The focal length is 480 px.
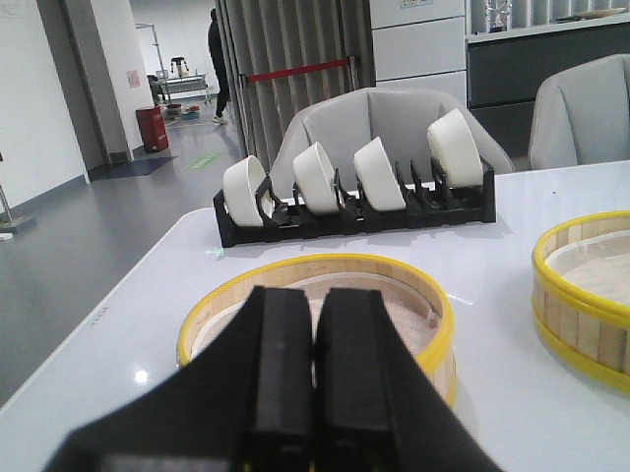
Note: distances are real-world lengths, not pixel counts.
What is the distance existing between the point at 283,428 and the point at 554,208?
0.722 meters

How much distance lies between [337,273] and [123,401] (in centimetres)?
22.7

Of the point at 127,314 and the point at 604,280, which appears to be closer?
the point at 604,280

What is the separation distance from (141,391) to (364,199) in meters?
0.428

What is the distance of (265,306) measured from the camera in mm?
105

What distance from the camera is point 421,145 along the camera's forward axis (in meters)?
1.023

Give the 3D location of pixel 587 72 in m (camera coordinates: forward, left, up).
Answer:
(1.031, -0.575, 0.301)

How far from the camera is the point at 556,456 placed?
1.019 ft

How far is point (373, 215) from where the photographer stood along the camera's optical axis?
27.66 inches

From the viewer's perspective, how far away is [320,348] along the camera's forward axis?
97mm

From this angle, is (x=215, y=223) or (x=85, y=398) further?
(x=215, y=223)

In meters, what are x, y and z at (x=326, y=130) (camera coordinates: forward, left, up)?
(1.043, -0.023, 0.182)

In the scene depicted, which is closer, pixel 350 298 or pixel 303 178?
pixel 350 298

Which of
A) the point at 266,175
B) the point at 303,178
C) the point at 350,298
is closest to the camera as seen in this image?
the point at 350,298

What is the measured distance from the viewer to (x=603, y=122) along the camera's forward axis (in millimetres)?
1023

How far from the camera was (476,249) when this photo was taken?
0.613m

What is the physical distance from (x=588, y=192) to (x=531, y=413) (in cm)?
51.3

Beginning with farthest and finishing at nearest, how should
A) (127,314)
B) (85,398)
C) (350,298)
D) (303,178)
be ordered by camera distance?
(303,178) → (127,314) → (85,398) → (350,298)

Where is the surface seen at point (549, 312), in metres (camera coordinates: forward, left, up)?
(0.402, -0.193, -0.081)

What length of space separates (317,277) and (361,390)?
0.420 m

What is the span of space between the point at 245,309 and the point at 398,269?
0.364 metres

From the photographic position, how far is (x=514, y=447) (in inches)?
12.66

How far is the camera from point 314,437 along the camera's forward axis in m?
0.073
